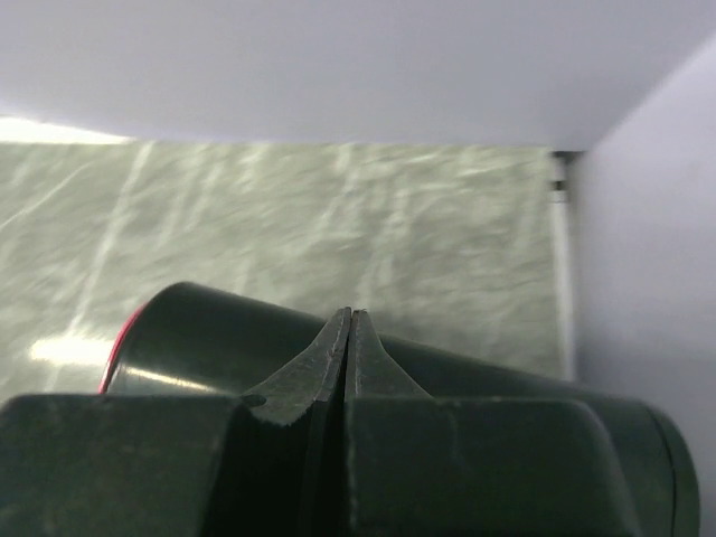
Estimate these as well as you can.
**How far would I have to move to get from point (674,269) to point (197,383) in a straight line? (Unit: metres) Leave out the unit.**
0.262

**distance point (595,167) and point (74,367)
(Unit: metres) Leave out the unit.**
0.426

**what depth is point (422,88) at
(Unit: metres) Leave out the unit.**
0.289

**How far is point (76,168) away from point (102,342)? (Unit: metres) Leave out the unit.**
0.144

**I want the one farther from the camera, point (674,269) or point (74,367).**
point (74,367)

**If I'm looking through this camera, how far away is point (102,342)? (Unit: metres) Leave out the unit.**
0.326

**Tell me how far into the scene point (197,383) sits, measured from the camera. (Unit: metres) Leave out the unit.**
0.131

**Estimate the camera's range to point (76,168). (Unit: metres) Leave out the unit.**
0.352

